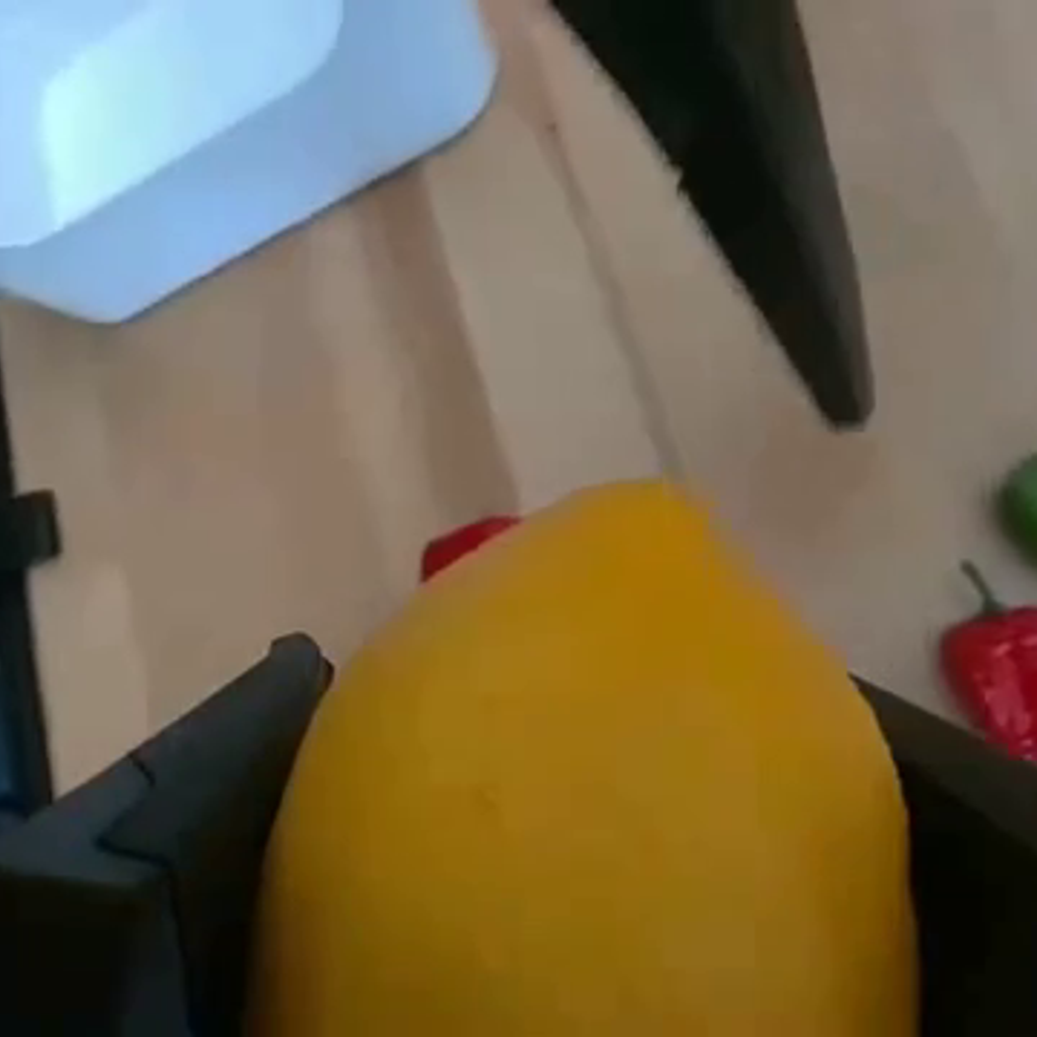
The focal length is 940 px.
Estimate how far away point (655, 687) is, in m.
0.069
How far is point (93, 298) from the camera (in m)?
0.318
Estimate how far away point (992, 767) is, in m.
0.077
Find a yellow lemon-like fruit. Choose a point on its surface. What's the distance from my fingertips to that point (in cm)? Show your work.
Where the fingertips would meet: pixel (575, 683), depth ≈ 10.9 cm
Yellow lemon-like fruit: pixel (589, 848), depth ≈ 6.1 cm
Forward = object depth - fingertip depth = 6.1 - 10.9 = -4.8 cm
Right of the fingertips ≈ -0.4 cm
Down from the fingertips ≈ 0.3 cm
Straight-line distance = √(forward² + right² + down²) = √((-4.8)² + (-0.4)² + 0.3²) = 4.8 cm
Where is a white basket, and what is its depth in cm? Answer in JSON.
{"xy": [122, 133], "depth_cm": 35.5}
